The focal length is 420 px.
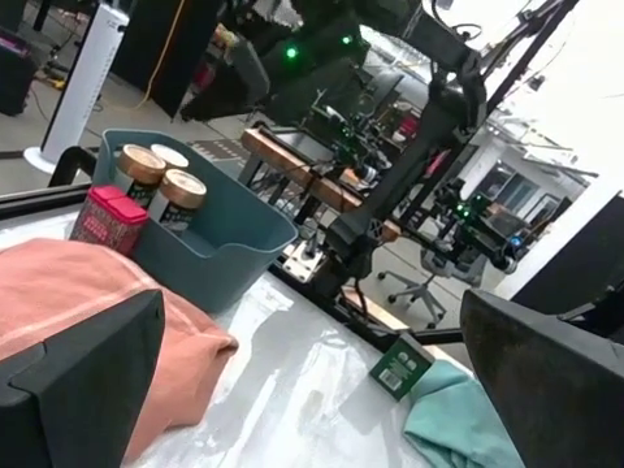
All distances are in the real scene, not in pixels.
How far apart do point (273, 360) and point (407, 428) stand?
21.1cm

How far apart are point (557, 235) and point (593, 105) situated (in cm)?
144.5

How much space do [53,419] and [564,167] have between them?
512.9 cm

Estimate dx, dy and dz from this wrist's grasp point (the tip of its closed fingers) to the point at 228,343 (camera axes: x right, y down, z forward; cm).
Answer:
(-9.0, 9.5, 32.6)

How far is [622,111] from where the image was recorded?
429.0 centimetres

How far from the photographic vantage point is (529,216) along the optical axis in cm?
450.9

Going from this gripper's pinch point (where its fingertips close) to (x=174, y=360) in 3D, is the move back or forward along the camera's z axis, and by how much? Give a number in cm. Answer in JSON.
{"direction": "forward", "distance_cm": 25.8}

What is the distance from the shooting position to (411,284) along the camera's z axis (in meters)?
3.970

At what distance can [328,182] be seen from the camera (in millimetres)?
1920

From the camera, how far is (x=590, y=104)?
437.1 centimetres

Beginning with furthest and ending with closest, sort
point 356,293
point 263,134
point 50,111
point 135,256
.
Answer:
point 50,111, point 263,134, point 356,293, point 135,256

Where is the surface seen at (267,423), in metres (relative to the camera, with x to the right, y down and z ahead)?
(-0.049, 0.207, 0.455)

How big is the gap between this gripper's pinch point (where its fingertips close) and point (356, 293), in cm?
70.2

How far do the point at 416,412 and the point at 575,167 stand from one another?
4607 millimetres

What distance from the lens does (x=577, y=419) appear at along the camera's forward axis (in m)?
0.074

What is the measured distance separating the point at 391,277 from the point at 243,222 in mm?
3493

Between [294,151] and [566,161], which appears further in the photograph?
[566,161]

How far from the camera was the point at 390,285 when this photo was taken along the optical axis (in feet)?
12.663

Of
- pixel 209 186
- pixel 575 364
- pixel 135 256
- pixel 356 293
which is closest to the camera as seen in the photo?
pixel 575 364

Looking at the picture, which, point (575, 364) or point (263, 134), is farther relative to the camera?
point (263, 134)

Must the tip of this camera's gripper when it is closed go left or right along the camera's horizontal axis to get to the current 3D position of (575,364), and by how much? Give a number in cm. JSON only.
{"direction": "right", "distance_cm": 4.3}

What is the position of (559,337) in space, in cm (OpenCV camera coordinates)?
(4.5, 1.9, 8.0)

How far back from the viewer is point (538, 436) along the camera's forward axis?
0.271 feet

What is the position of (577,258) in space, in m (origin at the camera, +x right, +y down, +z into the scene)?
(2.230, 0.203, 3.701)

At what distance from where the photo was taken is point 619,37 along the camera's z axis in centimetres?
417.0

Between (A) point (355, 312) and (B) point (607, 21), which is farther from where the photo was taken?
(B) point (607, 21)

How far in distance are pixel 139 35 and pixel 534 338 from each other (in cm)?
482.6
